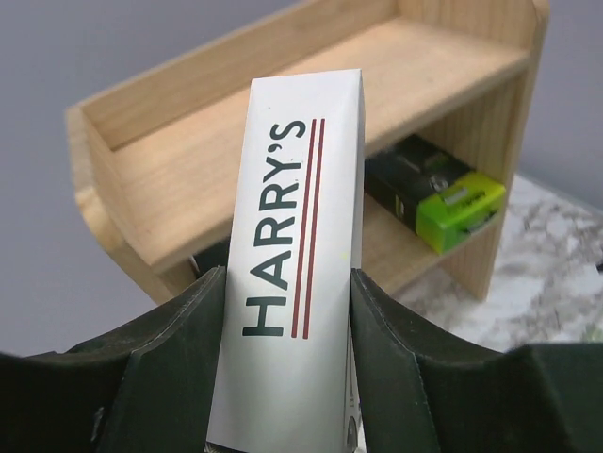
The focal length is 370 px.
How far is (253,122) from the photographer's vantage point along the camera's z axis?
17.2 cm

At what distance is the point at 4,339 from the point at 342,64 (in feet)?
1.981

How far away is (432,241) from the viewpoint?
17.98 inches

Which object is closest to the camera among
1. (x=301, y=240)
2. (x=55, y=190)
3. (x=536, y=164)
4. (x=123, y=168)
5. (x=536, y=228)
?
(x=301, y=240)

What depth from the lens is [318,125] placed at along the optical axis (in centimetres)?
16.3

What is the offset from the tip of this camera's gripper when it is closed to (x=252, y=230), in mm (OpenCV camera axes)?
(-14, -19, 1)

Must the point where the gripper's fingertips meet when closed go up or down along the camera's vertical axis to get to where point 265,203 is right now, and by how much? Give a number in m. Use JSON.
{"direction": "up", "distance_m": 0.030}

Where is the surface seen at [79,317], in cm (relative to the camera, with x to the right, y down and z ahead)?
(-35.9, 13.8, 58.4)

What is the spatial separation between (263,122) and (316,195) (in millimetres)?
48

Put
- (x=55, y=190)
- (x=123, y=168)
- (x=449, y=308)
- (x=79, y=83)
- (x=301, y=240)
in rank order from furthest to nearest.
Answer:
1. (x=449, y=308)
2. (x=55, y=190)
3. (x=79, y=83)
4. (x=123, y=168)
5. (x=301, y=240)

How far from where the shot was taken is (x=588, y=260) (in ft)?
2.085

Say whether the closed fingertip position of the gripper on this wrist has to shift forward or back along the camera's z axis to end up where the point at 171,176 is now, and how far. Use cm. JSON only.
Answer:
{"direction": "forward", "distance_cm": 17.7}

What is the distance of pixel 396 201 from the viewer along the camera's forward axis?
490 millimetres

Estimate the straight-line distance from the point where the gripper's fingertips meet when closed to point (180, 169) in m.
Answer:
0.222

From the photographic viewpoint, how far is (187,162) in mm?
336

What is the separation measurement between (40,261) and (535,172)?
0.948m

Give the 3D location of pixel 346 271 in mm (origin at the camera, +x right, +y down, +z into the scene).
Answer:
(16, 15, 140)

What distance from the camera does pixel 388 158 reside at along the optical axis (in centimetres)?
52.5

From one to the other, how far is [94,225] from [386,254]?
346 millimetres

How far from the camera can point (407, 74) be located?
0.351 meters

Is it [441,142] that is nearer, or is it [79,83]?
[79,83]

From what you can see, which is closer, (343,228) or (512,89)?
(343,228)

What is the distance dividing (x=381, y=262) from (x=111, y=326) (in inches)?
18.59

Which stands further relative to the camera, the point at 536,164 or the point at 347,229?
the point at 536,164

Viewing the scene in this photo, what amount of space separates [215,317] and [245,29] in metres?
0.353

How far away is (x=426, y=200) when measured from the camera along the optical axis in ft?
1.493

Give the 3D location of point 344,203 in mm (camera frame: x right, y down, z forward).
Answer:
(16, -11, 149)
